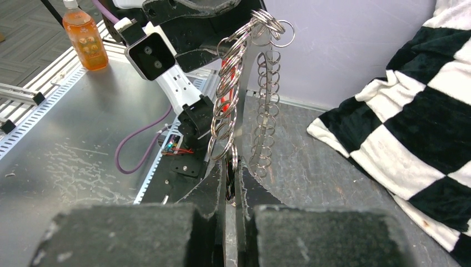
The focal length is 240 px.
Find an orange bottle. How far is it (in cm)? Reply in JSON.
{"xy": [80, 28], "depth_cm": 66.0}
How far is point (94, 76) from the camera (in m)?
0.75
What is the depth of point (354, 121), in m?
0.64
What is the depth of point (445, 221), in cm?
54.3
